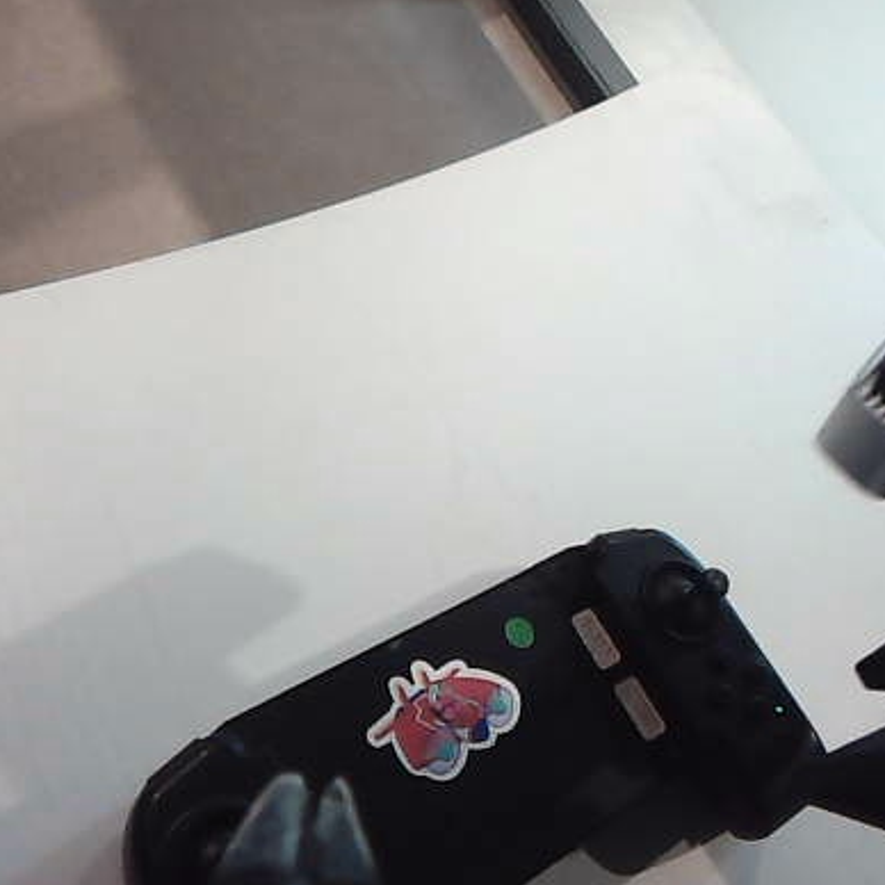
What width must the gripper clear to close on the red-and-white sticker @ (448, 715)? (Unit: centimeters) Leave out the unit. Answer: 3.5
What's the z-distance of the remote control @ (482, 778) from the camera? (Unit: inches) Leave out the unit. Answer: 12.1
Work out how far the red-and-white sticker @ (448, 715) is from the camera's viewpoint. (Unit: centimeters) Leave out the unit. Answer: 31.3
